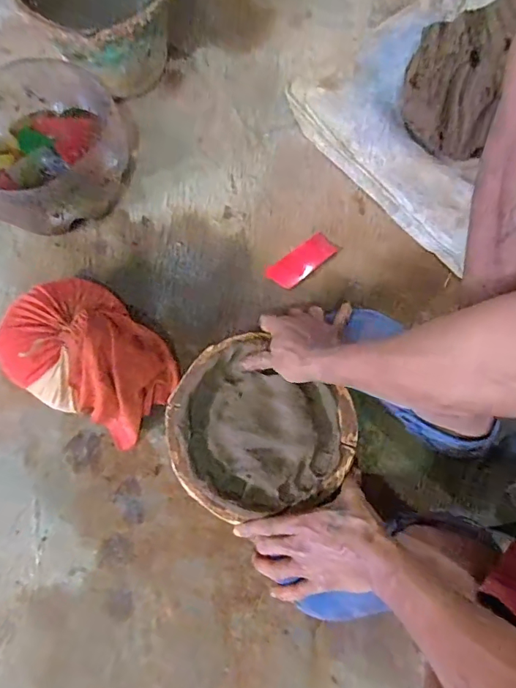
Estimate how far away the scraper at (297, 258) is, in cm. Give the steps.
Edge pixels: (273, 282), (330, 241)
True span ≈ 10.5 cm
Span in the image = √((330 − 273)² + (282 − 241)²) = 70 px
Focal length ≈ 450 px
Distance = focal length × true span / span in the image = 450 × 10.5 / 70 = 67.5 cm
